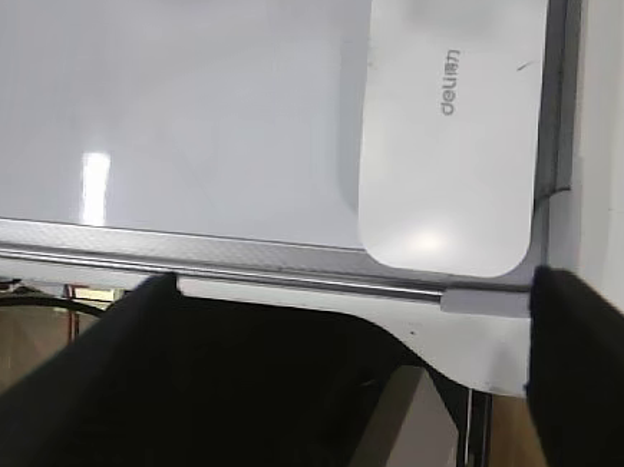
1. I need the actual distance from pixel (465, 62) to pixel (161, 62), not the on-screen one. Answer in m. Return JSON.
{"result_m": 0.137}
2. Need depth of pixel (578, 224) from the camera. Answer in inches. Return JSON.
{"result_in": 10.6}
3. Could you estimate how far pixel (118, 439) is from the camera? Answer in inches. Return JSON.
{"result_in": 3.8}
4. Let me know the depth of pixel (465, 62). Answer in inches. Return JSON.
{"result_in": 9.4}
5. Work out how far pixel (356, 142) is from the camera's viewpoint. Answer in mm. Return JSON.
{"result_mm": 283}
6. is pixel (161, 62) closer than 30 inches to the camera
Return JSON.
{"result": true}
